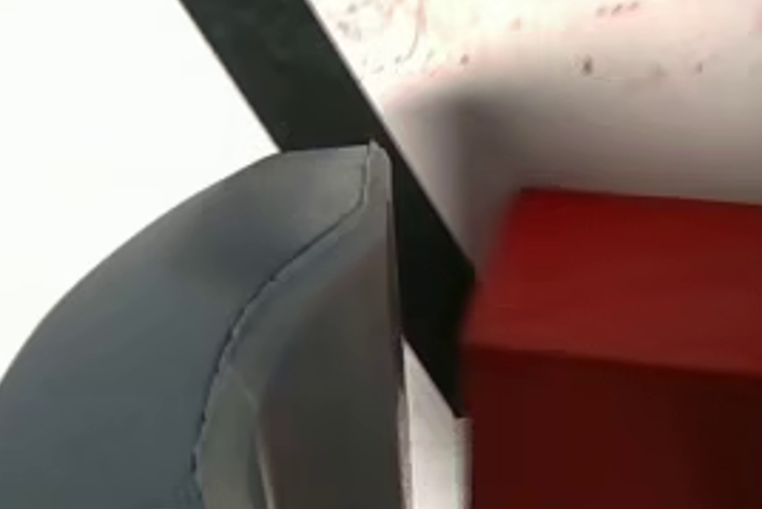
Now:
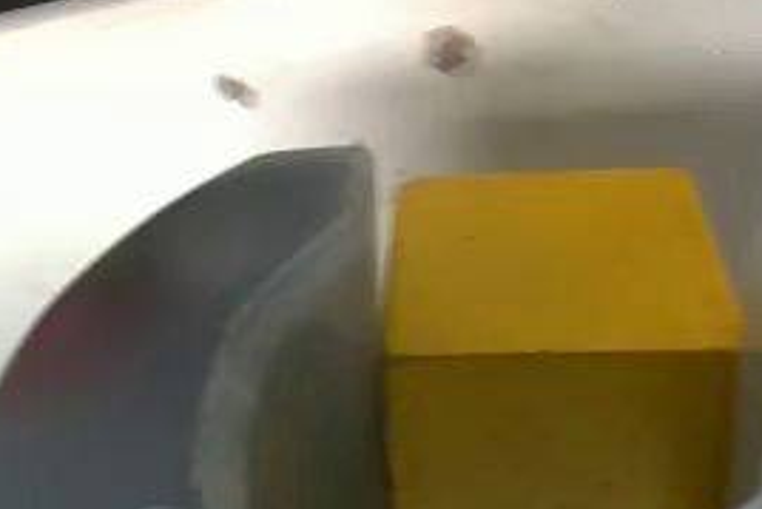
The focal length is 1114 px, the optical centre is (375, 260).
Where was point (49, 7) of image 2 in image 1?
hidden
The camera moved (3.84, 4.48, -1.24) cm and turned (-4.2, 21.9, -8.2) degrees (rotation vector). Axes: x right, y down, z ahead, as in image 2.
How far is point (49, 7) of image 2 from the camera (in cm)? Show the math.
In image 1: hidden, so can't triangulate
Estimated depth ≈ 19.0 cm
